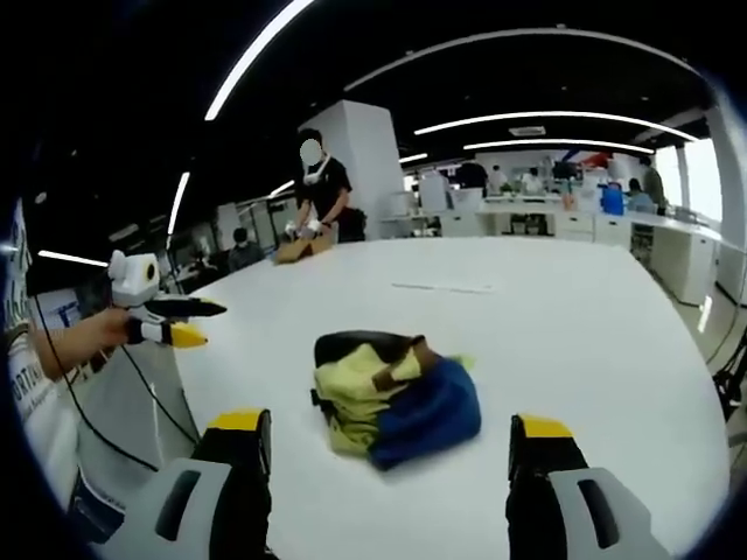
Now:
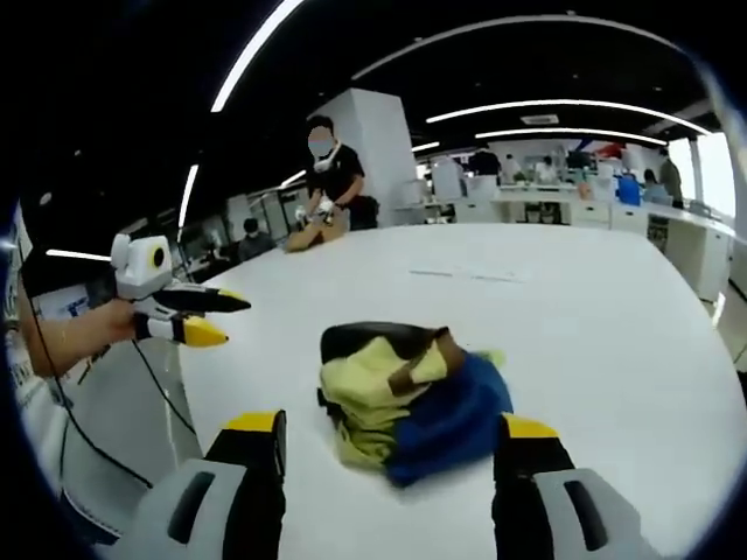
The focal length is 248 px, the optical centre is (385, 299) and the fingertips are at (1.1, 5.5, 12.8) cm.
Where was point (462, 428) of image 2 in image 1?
[436, 418]
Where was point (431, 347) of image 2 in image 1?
[408, 352]
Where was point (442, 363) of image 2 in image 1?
[417, 365]
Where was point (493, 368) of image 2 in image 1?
[463, 370]
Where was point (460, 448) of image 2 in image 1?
[435, 434]
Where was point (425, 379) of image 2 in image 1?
[403, 378]
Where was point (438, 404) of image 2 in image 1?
[414, 398]
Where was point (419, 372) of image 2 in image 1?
[398, 372]
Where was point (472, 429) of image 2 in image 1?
[444, 419]
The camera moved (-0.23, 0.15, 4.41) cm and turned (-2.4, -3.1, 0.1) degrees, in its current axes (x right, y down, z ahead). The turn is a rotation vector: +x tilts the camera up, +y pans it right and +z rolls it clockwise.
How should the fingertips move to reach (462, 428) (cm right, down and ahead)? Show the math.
Same point in image 1: (436, 418)
Lens distortion: too large to triangulate
Depth by eye ≈ 17.1 cm
Right of the camera ≈ 6.1 cm
Down from the camera ≈ 10.2 cm
Offset = (right, down, depth) − fingertips = (6.1, 10.2, 17.1) − (1.1, 5.5, 12.8) = (5.0, 4.7, 4.3) cm
Between the fingers? no
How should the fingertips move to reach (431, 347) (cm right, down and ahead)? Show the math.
Same point in image 1: (408, 352)
Lens distortion: small
Without the rotation = (408, 352) rotated by (2.4, 3.1, -0.1) degrees = (421, 341)
Shift in x = 421 − 431 = -10 px
Pixels from centre = 421 − 385 = 36 px
Depth = (focal length × move right − pixels from centre × move ahead) ÷ shift = (248 × (-0.23) − 36 × 4.41) ÷ (-10) = (-57.04 − 158.76) ÷ (-10) = -215.8 ÷ (-10) = 21.6 cm
Right of the camera = (x − centre x) × depth ÷ focal length = (431 − 385) × 21.6 ÷ 248 = 4.0 cm
Down from the camera = (y − centre y) × depth ÷ focal length = (347 − 299) × 21.6 ÷ 248 = 4.2 cm
Offset = (right, down, depth) − fingertips = (4.0, 4.2, 21.6) − (1.1, 5.5, 12.8) = (2.9, -1.3, 8.8) cm
Between the fingers? no
